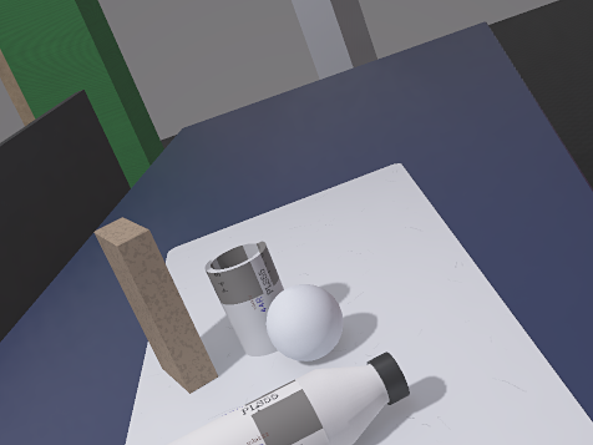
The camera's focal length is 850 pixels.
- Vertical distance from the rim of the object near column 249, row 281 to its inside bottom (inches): 2.9
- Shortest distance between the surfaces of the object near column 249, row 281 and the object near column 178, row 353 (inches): 1.1
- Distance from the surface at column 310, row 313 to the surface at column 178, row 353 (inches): 4.5
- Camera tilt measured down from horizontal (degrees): 18
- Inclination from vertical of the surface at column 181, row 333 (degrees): 0
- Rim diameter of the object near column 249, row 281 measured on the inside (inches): 1.6
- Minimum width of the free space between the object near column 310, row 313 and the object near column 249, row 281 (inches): 0.4
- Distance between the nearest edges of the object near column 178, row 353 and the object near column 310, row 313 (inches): 2.2
